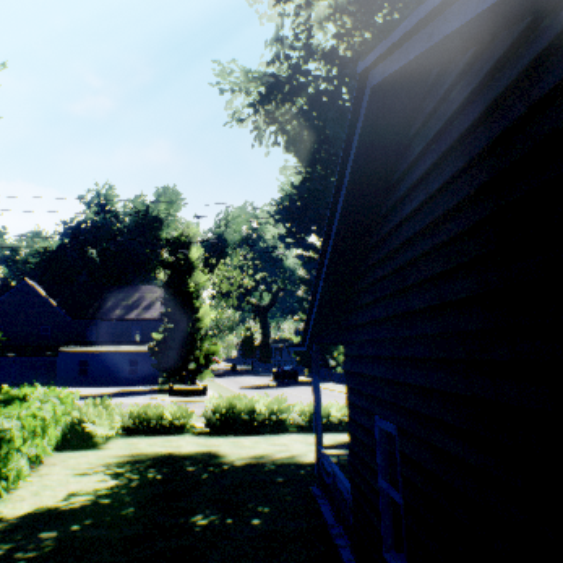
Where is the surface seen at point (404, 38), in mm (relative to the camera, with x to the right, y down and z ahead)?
(770, -1538, 3240)

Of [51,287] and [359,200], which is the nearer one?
[359,200]

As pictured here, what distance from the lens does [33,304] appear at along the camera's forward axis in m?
55.9

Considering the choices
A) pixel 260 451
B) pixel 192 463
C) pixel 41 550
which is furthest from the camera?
pixel 260 451

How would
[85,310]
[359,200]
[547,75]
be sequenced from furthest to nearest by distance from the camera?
[85,310] > [359,200] > [547,75]

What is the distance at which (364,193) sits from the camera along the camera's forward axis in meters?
5.95

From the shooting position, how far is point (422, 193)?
481 cm

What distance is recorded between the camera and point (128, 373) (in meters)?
53.1

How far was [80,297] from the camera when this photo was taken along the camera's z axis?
59893 mm

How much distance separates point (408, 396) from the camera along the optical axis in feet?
18.2

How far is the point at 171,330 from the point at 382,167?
44139mm

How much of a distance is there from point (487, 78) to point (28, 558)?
10.0m

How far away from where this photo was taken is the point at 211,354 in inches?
1986

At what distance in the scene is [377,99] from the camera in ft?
14.8

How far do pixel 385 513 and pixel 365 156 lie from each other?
433 cm

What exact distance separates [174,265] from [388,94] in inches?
1870

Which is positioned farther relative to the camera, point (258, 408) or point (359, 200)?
point (258, 408)

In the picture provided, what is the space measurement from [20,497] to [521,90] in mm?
13839

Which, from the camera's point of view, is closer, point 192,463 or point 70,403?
point 192,463

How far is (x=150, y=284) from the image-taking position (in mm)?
70227

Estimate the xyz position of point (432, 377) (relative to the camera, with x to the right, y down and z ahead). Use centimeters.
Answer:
(128, 80, 481)

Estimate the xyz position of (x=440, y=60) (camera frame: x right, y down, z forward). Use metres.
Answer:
(1.21, -1.71, 4.01)

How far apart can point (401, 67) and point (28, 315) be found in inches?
2357
